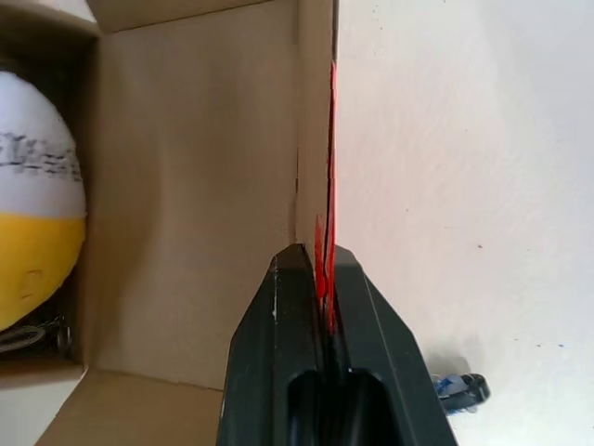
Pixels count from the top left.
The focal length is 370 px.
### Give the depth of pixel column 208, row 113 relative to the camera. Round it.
0.14 meters

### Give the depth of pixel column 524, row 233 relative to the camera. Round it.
0.18 meters

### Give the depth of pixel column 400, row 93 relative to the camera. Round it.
0.19 meters

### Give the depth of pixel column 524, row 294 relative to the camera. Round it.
0.17 meters

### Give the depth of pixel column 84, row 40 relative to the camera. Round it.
0.15 meters

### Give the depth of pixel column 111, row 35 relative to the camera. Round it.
0.15 meters

